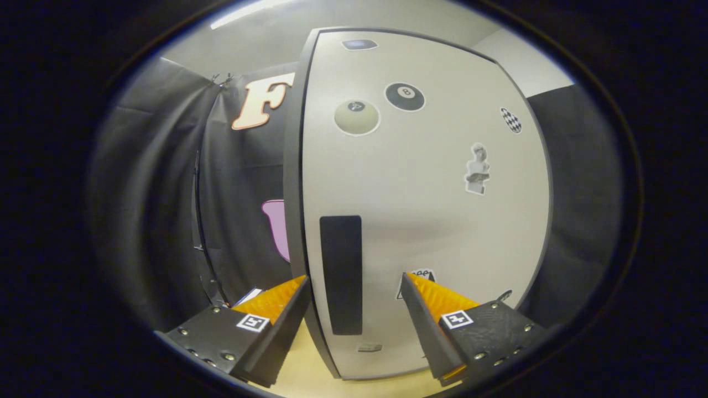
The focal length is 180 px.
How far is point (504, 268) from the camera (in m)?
0.16
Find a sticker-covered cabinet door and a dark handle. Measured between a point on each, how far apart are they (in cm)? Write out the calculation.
Sticker-covered cabinet door: at (426, 210), depth ≈ 15.2 cm
Dark handle: at (342, 275), depth ≈ 14.6 cm
Offset across the image ≈ 9.8 cm
Depth offset = 15.2 - 14.6 = 0.6 cm
Distance = √(offset across the image² + depth offset²) = √(9.8² + 0.6²) = 9.8 cm
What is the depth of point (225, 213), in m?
0.55
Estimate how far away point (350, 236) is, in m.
0.14
